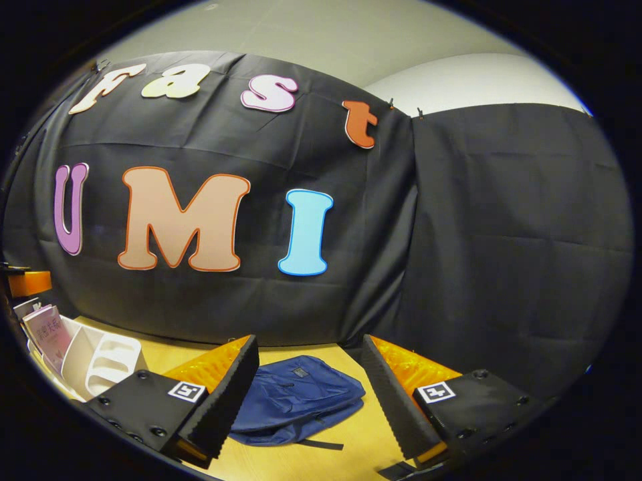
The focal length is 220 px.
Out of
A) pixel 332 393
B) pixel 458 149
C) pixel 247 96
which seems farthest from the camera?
pixel 458 149

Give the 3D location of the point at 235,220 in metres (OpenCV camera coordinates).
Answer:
(-0.252, -0.067, 0.590)

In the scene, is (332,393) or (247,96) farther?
(247,96)

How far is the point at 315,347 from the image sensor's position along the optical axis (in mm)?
824

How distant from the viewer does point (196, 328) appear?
0.568 metres

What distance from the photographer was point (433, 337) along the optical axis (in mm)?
827

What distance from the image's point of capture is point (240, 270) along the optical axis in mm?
624

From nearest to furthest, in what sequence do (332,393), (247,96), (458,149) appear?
(332,393) < (247,96) < (458,149)

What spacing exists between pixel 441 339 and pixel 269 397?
2.699 feet

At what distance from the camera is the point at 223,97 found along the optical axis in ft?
1.710

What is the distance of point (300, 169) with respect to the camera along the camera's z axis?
2.295 ft

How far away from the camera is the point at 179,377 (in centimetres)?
6.6

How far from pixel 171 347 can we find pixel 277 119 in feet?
3.328

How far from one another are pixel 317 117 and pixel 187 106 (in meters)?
0.491

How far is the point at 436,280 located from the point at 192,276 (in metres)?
0.993

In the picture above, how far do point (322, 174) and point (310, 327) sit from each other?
0.660 meters

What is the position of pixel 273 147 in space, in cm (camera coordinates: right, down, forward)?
(-15.3, -34.7, 63.2)

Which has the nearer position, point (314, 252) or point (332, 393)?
point (332, 393)

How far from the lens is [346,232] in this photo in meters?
0.815

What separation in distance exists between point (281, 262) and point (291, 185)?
11.52 inches

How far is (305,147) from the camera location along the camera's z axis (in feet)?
2.290

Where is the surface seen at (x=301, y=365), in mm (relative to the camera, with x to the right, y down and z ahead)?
(-59, 435, 554)

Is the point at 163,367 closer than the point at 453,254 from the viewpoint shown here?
Yes
